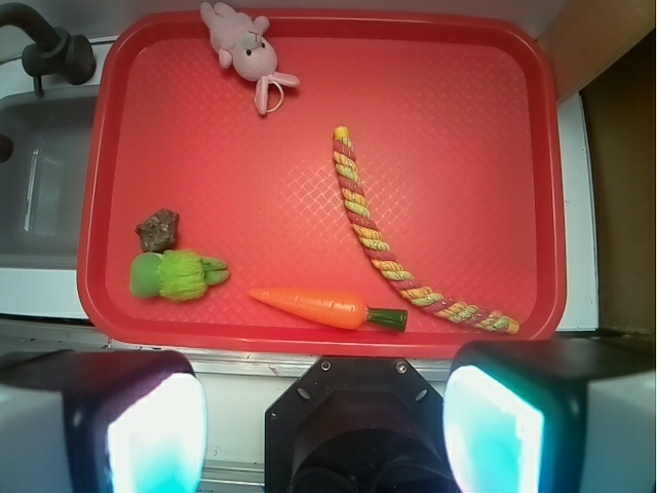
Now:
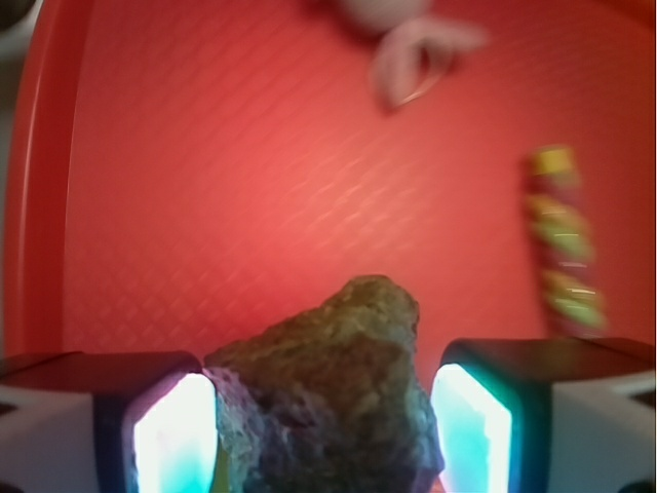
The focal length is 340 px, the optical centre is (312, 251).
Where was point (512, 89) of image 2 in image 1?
[328, 101]
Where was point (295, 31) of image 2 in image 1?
[219, 82]
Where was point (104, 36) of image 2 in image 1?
[133, 89]
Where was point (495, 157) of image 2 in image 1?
[317, 135]
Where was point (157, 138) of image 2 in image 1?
[156, 134]
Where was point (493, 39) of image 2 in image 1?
[319, 76]
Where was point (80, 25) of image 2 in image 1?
[122, 83]
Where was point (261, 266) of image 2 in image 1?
[200, 191]
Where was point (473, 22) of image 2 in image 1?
[308, 68]
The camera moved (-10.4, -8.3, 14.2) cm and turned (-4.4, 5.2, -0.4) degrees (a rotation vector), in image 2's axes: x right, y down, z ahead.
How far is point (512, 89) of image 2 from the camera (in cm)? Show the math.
Match in image 1: (328, 101)
Lens distortion: too large to triangulate
Depth by eye ≈ 15.0 cm
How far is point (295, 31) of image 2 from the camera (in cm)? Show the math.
Match in image 1: (219, 82)
Lens distortion: too large to triangulate
Depth by eye ≈ 14.4 cm
